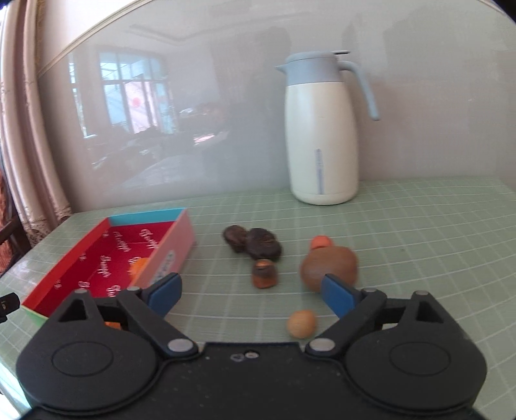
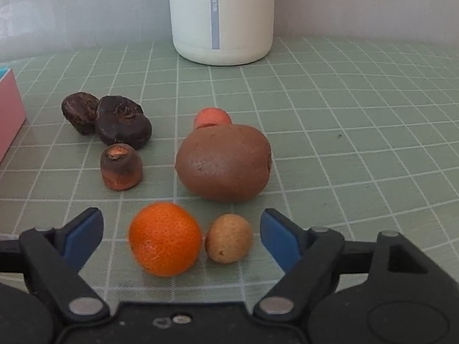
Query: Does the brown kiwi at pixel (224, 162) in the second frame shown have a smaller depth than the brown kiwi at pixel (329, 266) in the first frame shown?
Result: yes
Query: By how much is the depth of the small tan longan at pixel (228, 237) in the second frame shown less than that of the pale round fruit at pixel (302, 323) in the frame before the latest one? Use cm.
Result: 2.5 centimetres
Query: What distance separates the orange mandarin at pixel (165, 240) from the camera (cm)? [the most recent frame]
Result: 14.9 centimetres
